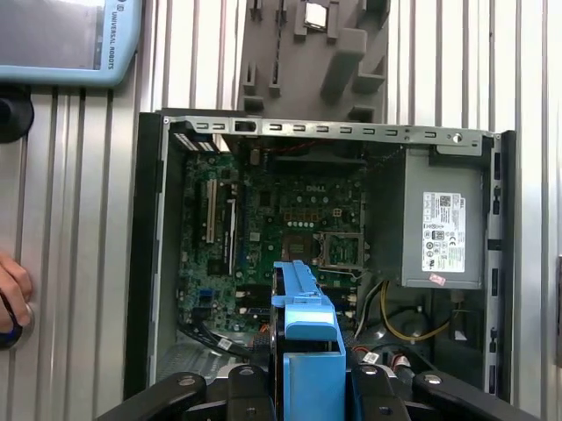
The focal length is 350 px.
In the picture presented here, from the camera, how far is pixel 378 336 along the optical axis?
48.1 cm

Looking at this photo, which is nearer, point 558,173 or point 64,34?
point 64,34

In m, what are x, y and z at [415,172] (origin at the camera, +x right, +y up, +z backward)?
(0.135, 0.042, -0.342)

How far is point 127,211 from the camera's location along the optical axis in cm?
49.6

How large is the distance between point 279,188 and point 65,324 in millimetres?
360

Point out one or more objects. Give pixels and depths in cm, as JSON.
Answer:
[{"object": "power supply", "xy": [444, 228], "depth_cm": 34.0}]

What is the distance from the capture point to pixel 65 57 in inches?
18.57

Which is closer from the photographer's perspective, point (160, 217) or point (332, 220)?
point (160, 217)

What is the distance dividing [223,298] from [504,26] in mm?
573

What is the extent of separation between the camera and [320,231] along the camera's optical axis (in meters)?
0.474

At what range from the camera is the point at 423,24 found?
0.514 m

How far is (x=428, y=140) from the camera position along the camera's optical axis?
1.084ft

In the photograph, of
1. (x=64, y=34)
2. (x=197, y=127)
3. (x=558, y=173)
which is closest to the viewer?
(x=197, y=127)

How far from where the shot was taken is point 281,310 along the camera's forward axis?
0.467 feet

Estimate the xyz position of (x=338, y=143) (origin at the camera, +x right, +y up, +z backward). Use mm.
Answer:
(58, 69, -338)

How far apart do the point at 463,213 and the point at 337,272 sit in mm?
180

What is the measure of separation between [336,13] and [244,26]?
0.439 ft

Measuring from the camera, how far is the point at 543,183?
50.6 centimetres
